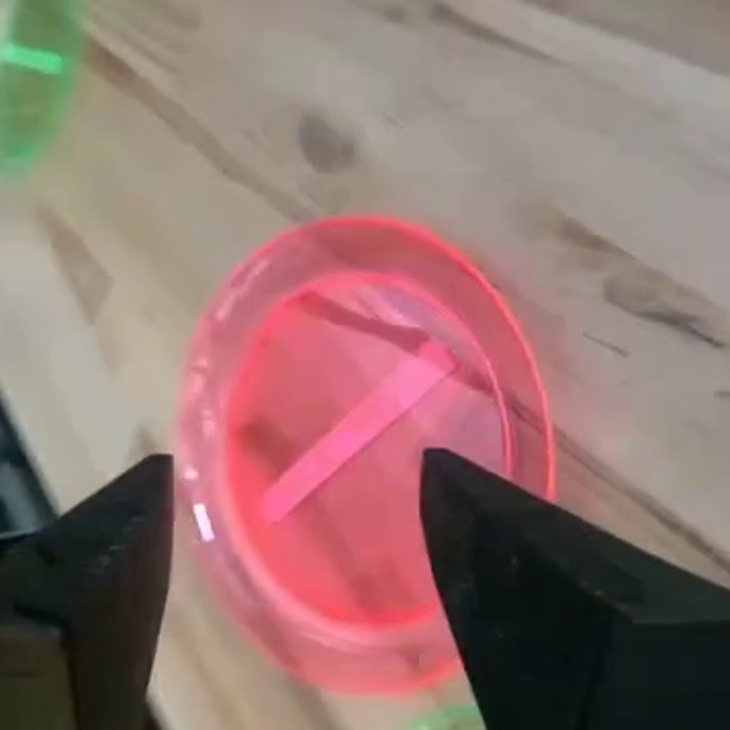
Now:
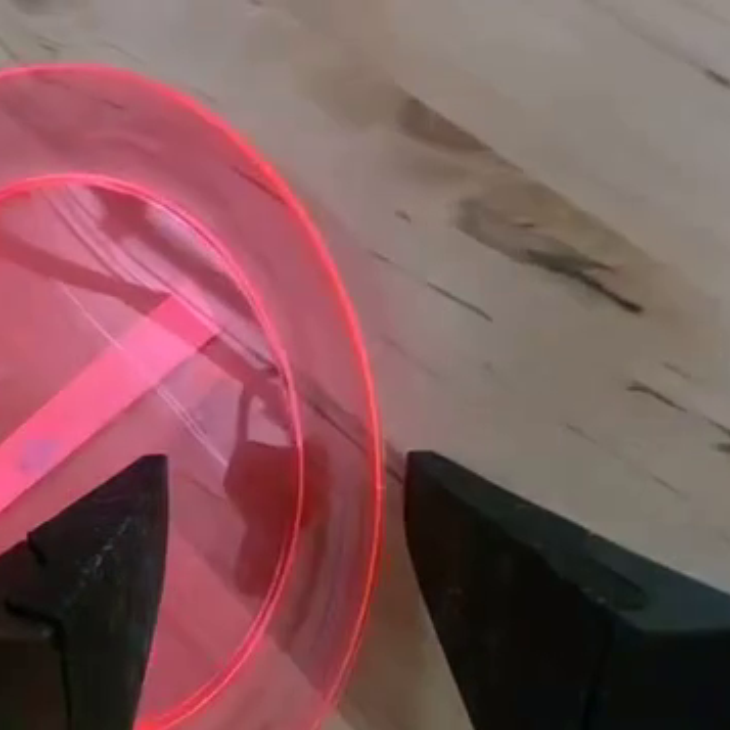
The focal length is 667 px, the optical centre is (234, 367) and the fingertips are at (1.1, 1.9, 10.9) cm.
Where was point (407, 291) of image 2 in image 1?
[570, 337]
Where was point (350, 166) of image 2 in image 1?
[530, 263]
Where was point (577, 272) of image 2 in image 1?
[682, 324]
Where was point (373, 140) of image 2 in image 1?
[544, 247]
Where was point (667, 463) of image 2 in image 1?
out of view
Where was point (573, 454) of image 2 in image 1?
[683, 436]
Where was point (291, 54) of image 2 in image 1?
[491, 195]
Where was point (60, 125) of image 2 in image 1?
[351, 248]
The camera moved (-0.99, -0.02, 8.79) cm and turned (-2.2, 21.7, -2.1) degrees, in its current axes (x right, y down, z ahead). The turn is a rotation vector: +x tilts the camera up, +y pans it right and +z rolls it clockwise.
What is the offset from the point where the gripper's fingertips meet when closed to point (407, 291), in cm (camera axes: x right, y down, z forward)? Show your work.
In image 1: (570, 337)
Lens distortion: small
With the camera's turn undone = (570, 337) rotated by (2.2, -21.7, 2.1) degrees = (294, 322)
Parallax in x = 294 - 407 = -113 px
Pixels from centre = 294 - 234 = 60 px
Depth = (focal length * move right - pixels from centre * move ahead) / parallax = (667 * (-0.99) - 60 * 8.79) / (-113) = (-660.33 - 527.4) / (-113) = -1187.73 / (-113) = 10.5 cm
Right of the camera = (x - centre x) * depth / focal length = (407 - 234) * 10.5 / 667 = 2.7 cm
Down from the camera = (y - centre y) * depth / focal length = (291 - 367) * 10.5 / 667 = -1.2 cm
Offset = (right, down, depth) - fingertips = (2.7, -1.2, 10.5) - (1.1, 1.9, 10.9) = (1.6, -3.1, -0.4) cm
Between the fingers? no
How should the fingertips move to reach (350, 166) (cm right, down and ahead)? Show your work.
In image 1: (530, 263)
Lens distortion: small
With the camera's turn undone = (530, 263) rotated by (2.2, -21.7, 2.1) degrees = (265, 252)
Parallax in y = 252 - 166 = 86 px
Pixels from centre = 252 - 367 = -115 px
Depth = (focal length * move down - pixels from centre * move ahead) / parallax = (667 * (-0.02) - (-115) * 8.79) / 86 = (-13.34 - (-1010.85)) / 86 = 997.51 / 86 = 11.6 cm
Right of the camera = (x - centre x) * depth / focal length = (350 - 234) * 11.6 / 667 = 2.0 cm
Down from the camera = (y - centre y) * depth / focal length = (166 - 367) * 11.6 / 667 = -3.5 cm
Offset = (right, down, depth) - fingertips = (2.0, -3.5, 11.6) - (1.1, 1.9, 10.9) = (0.9, -5.4, 0.7) cm
Between the fingers? no
